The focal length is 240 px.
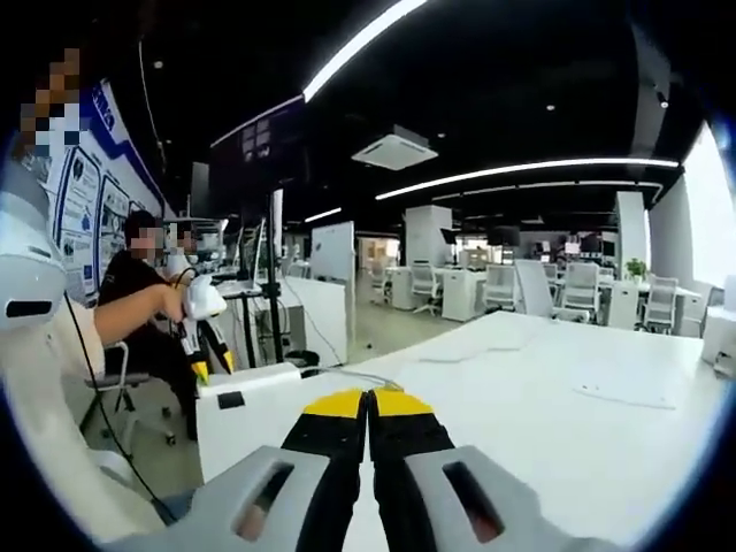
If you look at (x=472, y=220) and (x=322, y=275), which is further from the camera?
(x=472, y=220)

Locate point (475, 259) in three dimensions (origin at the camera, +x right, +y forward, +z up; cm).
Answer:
(222.4, 463.3, 40.8)

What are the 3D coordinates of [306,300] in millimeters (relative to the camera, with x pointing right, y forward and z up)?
(-492, 1920, -175)

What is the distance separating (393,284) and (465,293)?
148.6 cm

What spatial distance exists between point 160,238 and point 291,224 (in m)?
2.841

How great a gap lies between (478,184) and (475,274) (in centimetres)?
223.5

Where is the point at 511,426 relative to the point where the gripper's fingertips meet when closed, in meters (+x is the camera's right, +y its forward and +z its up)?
(0.209, 0.144, -0.170)

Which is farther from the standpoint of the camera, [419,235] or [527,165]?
[419,235]

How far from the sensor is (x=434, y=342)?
680mm

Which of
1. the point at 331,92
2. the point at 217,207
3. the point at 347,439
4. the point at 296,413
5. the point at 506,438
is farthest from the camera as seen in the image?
the point at 331,92

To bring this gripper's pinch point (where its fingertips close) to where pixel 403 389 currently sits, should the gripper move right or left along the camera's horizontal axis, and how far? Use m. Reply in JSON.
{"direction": "right", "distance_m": 0.057}

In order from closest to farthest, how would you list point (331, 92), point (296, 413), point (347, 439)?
point (347, 439)
point (296, 413)
point (331, 92)

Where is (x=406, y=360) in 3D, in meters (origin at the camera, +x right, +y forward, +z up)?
(0.096, 0.564, -0.199)

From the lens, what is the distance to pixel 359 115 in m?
2.433

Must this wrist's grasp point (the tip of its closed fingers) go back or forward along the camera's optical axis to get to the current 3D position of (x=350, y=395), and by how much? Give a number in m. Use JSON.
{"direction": "back", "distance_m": 0.030}

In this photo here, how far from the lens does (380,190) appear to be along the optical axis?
476.1cm

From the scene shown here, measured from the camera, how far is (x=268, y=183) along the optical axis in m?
0.798

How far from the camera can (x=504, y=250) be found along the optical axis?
382.0cm

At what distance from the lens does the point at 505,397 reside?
0.356 meters

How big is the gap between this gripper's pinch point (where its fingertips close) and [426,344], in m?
0.575

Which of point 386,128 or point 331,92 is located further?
point 386,128

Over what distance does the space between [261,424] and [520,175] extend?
5263 millimetres

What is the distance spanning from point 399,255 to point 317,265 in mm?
2520

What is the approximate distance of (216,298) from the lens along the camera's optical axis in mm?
396

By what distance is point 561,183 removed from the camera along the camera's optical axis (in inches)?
130.85

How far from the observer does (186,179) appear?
136.36 inches

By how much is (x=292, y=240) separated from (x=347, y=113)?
3120 millimetres
